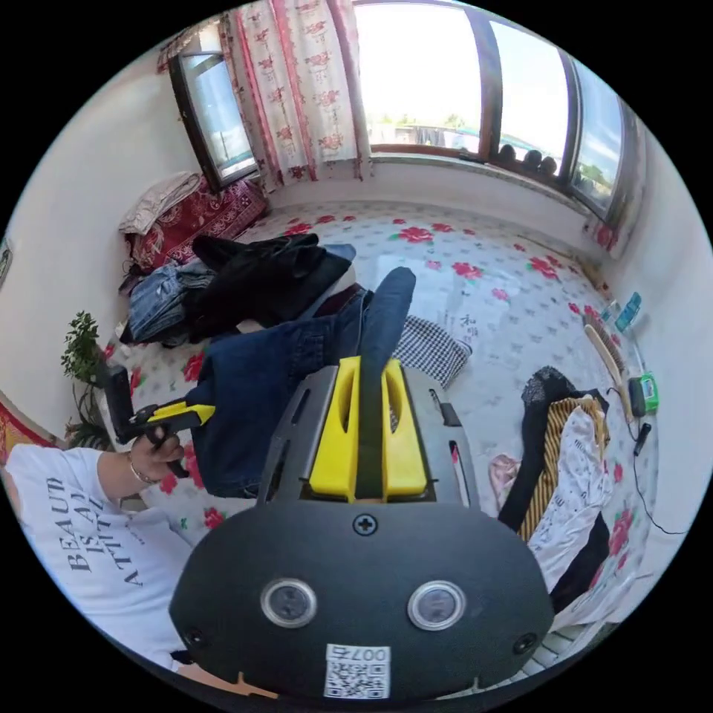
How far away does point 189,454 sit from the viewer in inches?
19.20

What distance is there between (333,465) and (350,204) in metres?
1.608

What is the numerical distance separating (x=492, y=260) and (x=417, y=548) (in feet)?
3.673

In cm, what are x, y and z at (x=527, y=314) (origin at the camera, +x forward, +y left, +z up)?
(62.7, -64.4, 18.6)

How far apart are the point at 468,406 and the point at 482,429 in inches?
2.81

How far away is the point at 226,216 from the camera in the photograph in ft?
3.603

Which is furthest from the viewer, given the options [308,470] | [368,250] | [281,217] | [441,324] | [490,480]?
[281,217]

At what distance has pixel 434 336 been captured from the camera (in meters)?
0.514

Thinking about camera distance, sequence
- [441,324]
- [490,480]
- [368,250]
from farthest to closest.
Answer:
[368,250] > [441,324] > [490,480]

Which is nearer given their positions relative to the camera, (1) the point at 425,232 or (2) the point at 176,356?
(2) the point at 176,356

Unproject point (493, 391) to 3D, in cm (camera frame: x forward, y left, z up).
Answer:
(50.8, -37.6, -7.8)

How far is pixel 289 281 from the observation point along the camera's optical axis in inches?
14.37

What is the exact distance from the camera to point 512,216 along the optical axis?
0.869 metres

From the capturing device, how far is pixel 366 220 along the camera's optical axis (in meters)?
1.071

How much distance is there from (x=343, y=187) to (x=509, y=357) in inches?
55.56

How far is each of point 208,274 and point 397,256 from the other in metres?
0.755

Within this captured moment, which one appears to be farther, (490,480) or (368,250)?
(368,250)

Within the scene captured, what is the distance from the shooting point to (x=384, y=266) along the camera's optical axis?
2.693ft

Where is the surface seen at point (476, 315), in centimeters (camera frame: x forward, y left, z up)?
(64.6, -40.9, 16.7)

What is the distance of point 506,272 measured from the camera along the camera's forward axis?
2.470 feet

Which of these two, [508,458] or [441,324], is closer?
[508,458]

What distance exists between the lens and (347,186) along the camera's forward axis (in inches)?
42.97

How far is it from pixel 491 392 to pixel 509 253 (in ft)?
2.759
